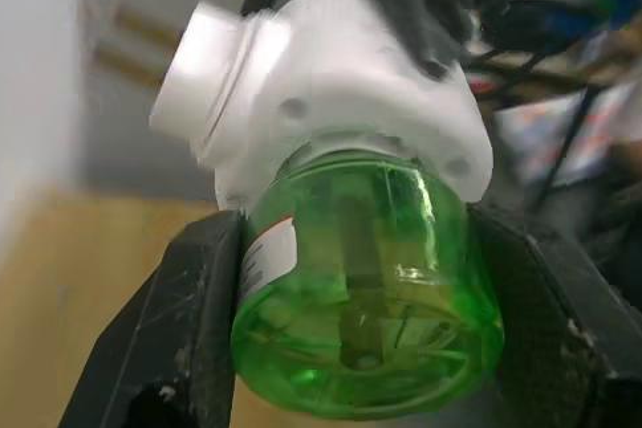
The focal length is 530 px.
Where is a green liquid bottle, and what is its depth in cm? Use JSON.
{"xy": [369, 317], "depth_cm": 7.1}
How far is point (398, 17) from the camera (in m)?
0.11
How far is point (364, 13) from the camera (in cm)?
10.8
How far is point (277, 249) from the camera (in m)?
0.07
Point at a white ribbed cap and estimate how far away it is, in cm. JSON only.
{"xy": [192, 92], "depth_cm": 9.8}
